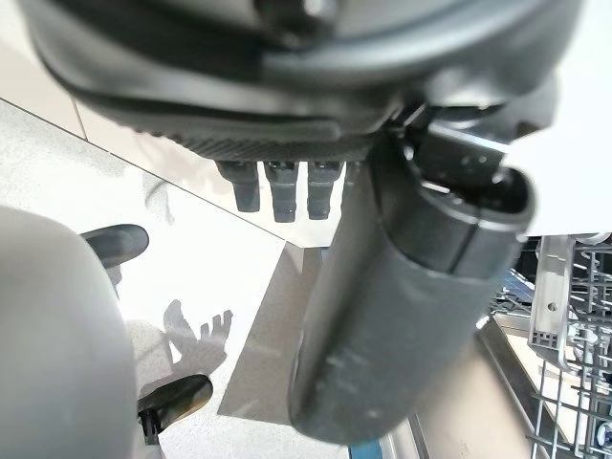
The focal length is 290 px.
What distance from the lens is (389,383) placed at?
79 millimetres

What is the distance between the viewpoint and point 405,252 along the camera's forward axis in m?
0.056

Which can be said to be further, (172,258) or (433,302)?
(172,258)

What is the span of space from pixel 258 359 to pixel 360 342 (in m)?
0.705

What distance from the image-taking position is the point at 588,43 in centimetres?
11.9

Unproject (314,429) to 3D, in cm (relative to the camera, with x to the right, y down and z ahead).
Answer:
(-0.1, 6.3, 9.8)

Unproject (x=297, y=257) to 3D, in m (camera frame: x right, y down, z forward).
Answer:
(-0.051, 0.040, 0.751)

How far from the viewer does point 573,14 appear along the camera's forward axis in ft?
0.221

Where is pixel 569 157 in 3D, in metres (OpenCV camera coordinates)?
(0.160, -0.054, 0.183)

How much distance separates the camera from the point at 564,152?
0.181 metres

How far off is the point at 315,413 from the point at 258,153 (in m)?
0.081

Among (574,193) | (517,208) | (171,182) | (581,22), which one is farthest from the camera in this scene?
(171,182)

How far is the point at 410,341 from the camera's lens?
2.66 inches

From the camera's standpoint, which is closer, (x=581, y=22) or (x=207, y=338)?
(x=581, y=22)

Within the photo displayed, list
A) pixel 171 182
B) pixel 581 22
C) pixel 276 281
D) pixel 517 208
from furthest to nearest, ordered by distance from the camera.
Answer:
pixel 276 281 → pixel 171 182 → pixel 581 22 → pixel 517 208

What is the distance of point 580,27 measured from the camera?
112 millimetres

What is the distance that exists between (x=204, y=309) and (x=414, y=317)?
66.0 centimetres

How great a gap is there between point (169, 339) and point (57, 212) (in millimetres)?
321

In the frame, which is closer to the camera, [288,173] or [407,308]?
[407,308]

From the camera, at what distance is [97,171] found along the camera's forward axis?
0.563 m

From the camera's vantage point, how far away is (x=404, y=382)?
0.256 feet

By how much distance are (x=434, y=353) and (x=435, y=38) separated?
63 millimetres

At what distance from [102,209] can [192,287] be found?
0.227 meters
